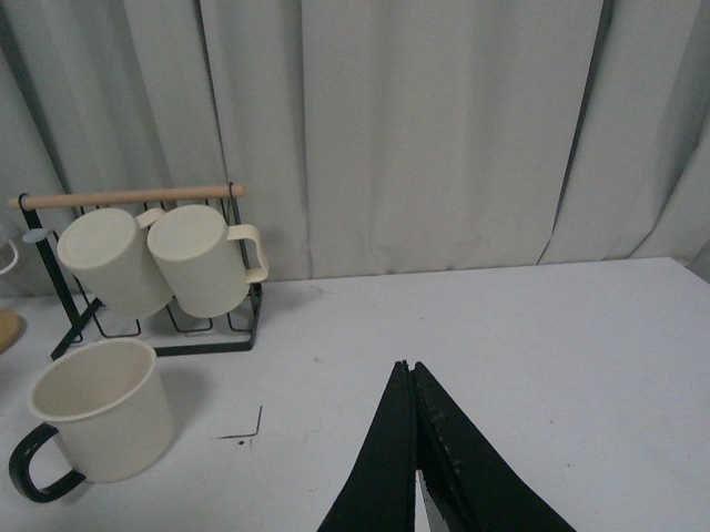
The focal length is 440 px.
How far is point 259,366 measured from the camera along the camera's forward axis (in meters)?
0.50

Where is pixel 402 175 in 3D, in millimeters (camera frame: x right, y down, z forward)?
(59, -121, 556)

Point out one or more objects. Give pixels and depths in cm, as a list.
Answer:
- bench (577, 367): 48.7 cm
- cup (98, 411): 32.2 cm

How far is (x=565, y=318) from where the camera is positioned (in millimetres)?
562

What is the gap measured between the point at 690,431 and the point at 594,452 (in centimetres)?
10.3

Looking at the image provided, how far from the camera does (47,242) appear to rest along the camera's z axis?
48.5 centimetres

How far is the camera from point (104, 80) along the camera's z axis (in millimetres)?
457

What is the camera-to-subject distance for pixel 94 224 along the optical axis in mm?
434

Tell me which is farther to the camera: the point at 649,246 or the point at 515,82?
the point at 649,246

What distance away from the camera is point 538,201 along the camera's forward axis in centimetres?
58.7

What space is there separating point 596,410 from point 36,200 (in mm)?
625

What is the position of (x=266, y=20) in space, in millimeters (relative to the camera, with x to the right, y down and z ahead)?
(-90, -255, 445)

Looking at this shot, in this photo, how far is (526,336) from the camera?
53.5 centimetres

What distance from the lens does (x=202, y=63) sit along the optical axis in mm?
457

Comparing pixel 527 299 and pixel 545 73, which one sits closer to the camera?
pixel 545 73

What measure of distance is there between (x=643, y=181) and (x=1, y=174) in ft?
2.63

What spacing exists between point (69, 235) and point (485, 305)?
48.8cm
